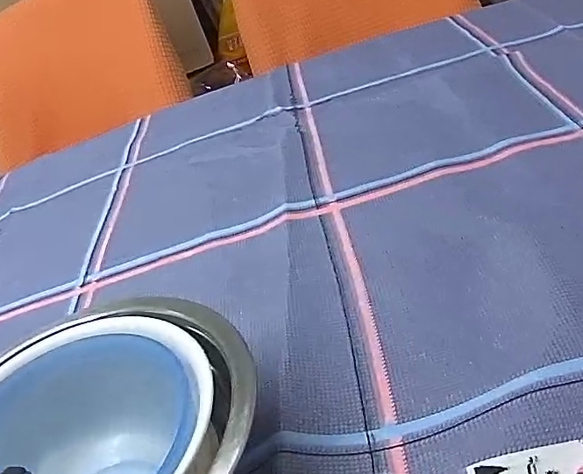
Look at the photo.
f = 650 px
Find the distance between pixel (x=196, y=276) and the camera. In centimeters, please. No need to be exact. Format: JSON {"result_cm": 34}
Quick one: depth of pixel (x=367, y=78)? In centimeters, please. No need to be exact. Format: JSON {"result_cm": 50}
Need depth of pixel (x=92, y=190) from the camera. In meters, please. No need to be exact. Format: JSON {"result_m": 0.49}
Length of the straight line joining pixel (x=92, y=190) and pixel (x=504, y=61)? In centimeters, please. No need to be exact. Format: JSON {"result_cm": 33}
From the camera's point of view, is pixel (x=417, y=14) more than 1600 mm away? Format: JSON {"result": false}
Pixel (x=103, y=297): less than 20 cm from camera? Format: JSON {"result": false}
